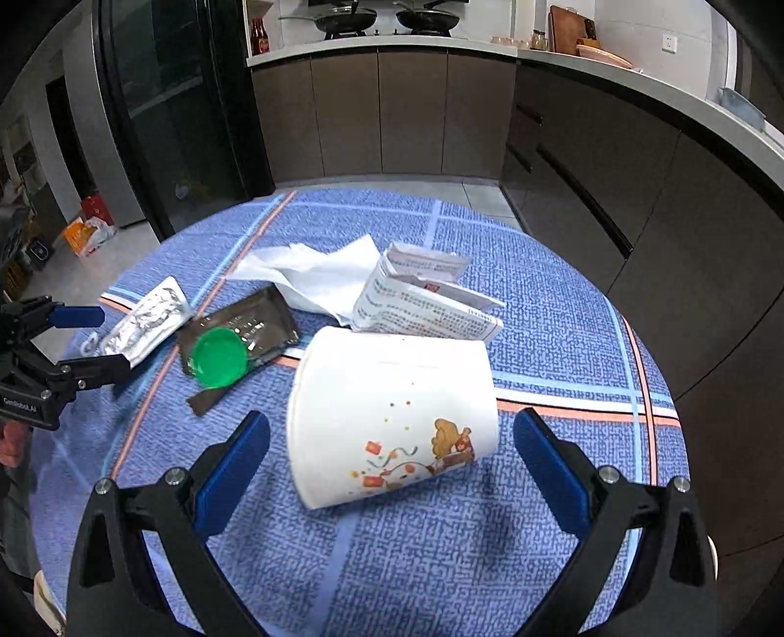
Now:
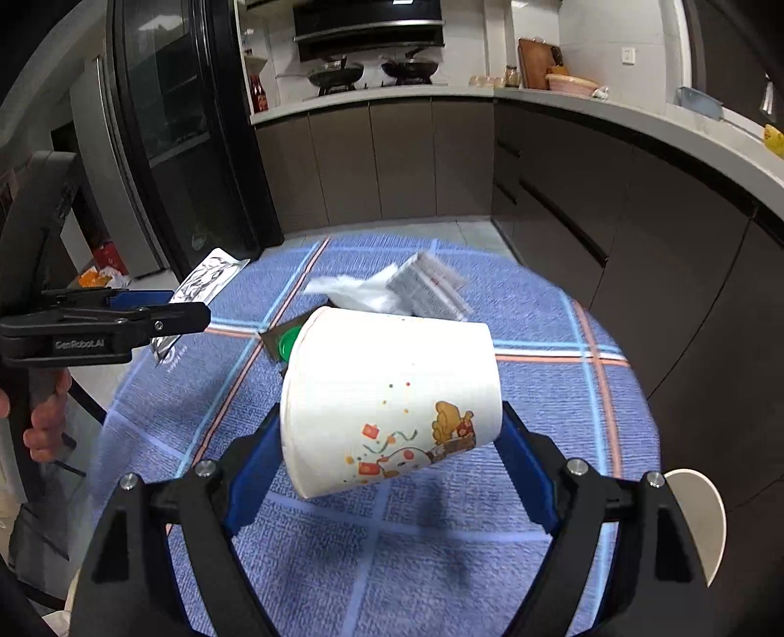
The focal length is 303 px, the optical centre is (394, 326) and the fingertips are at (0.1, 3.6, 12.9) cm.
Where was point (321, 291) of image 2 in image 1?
[258, 273]
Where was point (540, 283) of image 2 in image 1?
[580, 286]
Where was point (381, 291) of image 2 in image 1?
[348, 277]
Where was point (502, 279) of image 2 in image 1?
[532, 272]
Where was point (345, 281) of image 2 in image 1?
[299, 256]
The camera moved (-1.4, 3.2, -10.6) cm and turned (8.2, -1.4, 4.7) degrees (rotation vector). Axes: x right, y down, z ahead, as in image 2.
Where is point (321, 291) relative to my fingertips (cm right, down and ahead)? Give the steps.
In image 1: (258, 273)
Lens distortion: too large to triangulate
Depth: about 29.4 cm
Right of the camera: about -7.3 cm
Down from the camera: about -3.5 cm
From the fingertips = (right, down, depth) - fingertips = (-7.3, -3.5, 29.4) - (0.1, 3.6, 12.9) = (-7.4, -7.1, 16.5) cm
Is that point where the fingertips would close? no
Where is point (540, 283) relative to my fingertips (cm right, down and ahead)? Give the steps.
In image 1: (580, 286)
Lens distortion: too large to triangulate
Depth: about 31.3 cm
Right of the camera: about 16.5 cm
Down from the camera: about -4.8 cm
From the fingertips = (right, down, depth) - fingertips = (16.5, -4.8, 31.3) - (0.1, 3.6, 12.9) = (16.4, -8.4, 18.4) cm
Is that point where the fingertips would close? no
